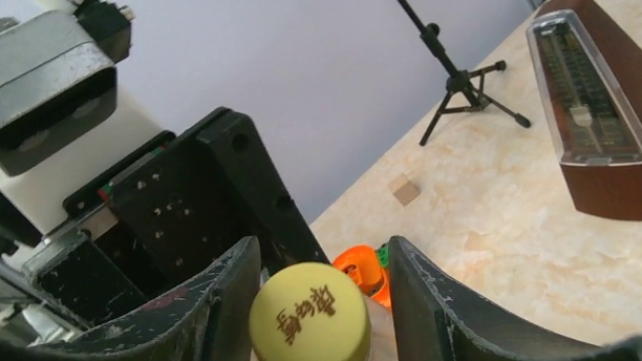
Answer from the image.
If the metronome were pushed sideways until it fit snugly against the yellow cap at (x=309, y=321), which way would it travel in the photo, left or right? left
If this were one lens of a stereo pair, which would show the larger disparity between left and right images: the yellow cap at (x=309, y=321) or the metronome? the yellow cap
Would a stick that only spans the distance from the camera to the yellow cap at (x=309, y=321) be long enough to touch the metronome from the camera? no
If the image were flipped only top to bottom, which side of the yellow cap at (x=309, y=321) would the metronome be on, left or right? right
